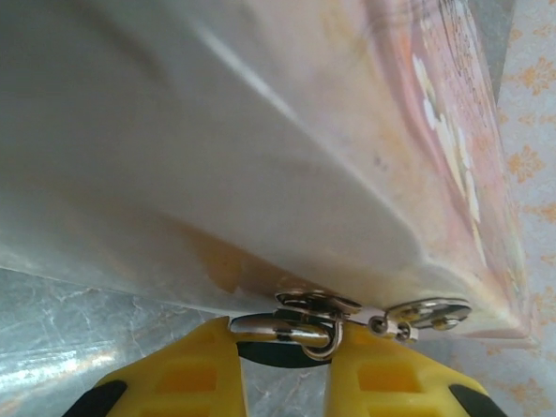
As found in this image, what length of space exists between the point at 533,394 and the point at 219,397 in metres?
0.677

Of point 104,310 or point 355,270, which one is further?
point 104,310

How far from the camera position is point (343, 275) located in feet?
0.232

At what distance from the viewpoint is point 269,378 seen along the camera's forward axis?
0.065 metres

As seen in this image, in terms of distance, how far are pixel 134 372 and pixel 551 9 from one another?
762mm

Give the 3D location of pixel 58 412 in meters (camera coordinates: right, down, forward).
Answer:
(-0.090, 0.084, 0.151)

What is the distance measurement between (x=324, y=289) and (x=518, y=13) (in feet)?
2.423

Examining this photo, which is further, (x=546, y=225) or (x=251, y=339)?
(x=546, y=225)

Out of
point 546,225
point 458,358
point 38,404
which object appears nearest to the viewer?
point 38,404

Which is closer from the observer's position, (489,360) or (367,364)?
(367,364)

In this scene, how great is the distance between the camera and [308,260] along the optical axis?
67 mm

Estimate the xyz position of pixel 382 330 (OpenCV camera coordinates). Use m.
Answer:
(0.023, 0.026, 0.080)

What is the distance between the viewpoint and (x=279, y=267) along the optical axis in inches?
2.73

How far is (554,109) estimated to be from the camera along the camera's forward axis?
1.833ft

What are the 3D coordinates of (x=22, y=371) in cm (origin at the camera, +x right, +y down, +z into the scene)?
(-9.6, 6.2, 13.9)

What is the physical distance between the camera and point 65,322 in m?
0.147

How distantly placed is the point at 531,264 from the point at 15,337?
0.652 metres

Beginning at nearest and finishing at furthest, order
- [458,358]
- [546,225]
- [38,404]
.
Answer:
1. [38,404]
2. [546,225]
3. [458,358]

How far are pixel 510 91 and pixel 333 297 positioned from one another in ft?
2.222

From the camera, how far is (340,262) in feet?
0.222

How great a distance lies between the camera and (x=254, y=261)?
69 mm

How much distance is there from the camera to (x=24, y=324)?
13.7 cm

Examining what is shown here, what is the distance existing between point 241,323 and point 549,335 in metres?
0.644
